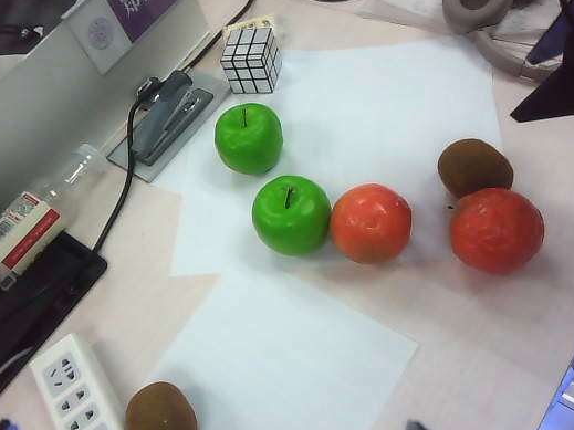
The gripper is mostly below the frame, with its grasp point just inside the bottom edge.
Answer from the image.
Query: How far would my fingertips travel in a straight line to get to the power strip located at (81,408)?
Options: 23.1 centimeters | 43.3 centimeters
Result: 43.3 centimeters
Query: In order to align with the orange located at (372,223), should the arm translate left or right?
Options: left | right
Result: right
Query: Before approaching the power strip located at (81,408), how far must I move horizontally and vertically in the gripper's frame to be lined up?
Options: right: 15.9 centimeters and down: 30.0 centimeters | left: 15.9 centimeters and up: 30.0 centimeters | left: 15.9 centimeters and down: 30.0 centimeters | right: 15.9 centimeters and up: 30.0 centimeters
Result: left: 15.9 centimeters and down: 30.0 centimeters
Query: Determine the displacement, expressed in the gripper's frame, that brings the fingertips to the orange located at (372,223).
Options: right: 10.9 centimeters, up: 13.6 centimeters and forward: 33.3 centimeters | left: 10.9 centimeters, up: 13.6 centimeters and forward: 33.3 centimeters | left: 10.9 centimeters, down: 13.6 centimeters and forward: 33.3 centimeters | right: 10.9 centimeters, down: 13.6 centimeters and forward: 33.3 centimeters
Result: right: 10.9 centimeters, down: 13.6 centimeters and forward: 33.3 centimeters
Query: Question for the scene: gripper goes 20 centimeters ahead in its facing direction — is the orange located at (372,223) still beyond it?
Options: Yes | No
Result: Yes
